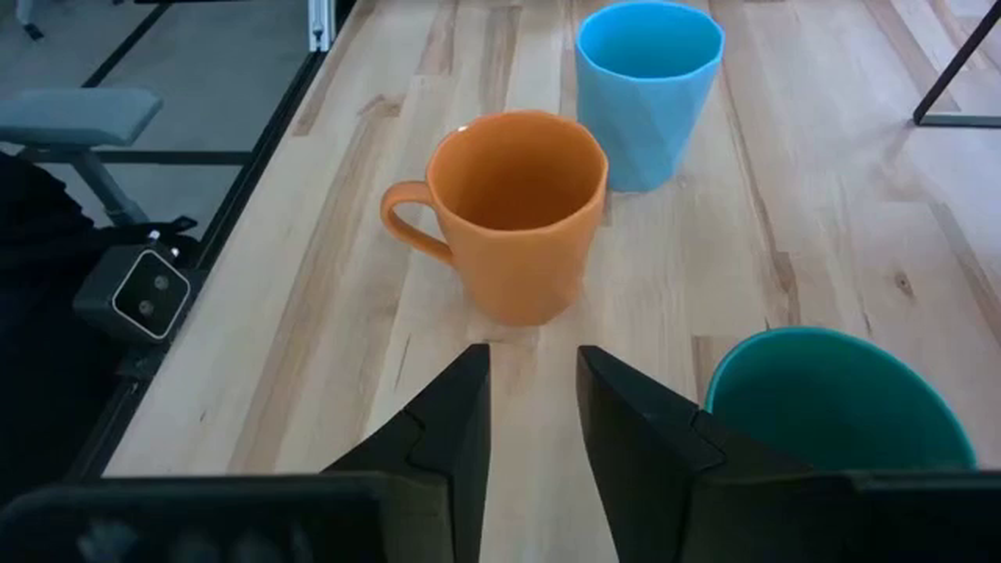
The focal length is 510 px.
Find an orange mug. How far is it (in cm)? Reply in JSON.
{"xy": [512, 190], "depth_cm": 29.4}
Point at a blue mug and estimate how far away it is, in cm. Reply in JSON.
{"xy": [648, 41], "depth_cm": 33.2}
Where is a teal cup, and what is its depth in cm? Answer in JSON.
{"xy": [810, 390], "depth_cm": 19.4}
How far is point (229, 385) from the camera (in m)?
0.297
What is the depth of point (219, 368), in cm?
30.4
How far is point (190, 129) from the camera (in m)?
1.747
